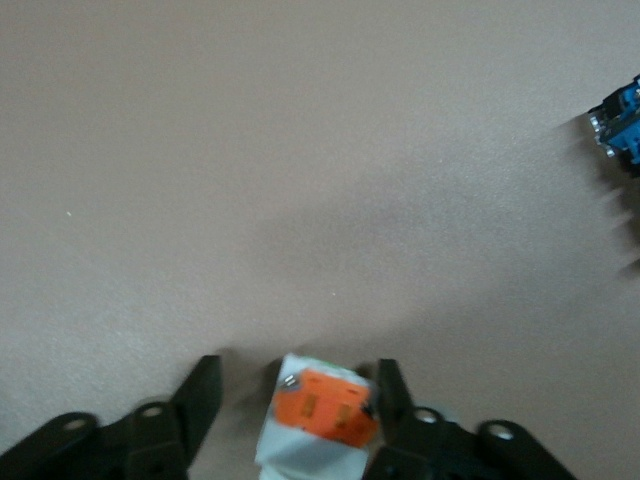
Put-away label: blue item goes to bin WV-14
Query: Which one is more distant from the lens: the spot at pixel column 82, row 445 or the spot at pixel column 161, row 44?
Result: the spot at pixel column 161, row 44
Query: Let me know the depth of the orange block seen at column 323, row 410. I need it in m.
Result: around 0.128 metres
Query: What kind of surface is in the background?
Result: A flat, greyish-beige surface
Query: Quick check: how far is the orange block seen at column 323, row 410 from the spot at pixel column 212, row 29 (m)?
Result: around 0.168 metres
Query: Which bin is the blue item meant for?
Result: The blue item is meant for bin WV-14.
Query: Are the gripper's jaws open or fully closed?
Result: The jaws are open, with a gap between them.
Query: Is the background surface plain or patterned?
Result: Plain, with faint speckles
